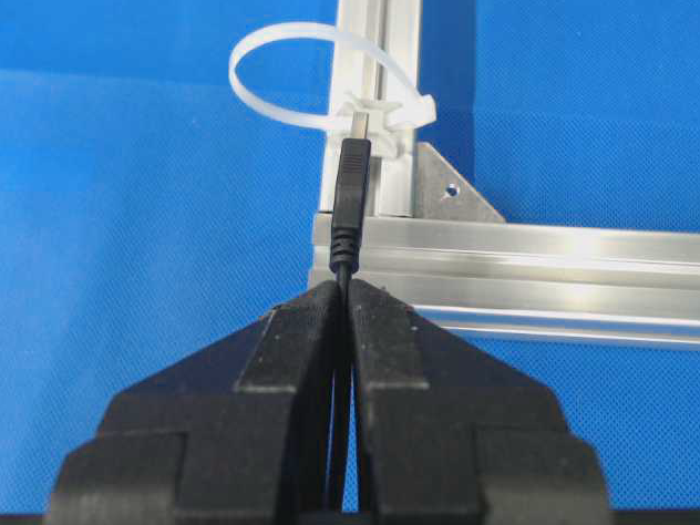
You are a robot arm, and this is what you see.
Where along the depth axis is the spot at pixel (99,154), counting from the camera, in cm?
I'd say 26.3 cm.

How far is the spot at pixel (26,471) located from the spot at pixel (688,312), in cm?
About 20.5 cm.

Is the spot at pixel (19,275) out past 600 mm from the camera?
no

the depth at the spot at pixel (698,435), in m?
It's about 0.219 m away.

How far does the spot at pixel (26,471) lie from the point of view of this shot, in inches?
It's roughly 8.7 in from the lens.

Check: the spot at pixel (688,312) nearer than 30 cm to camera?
yes

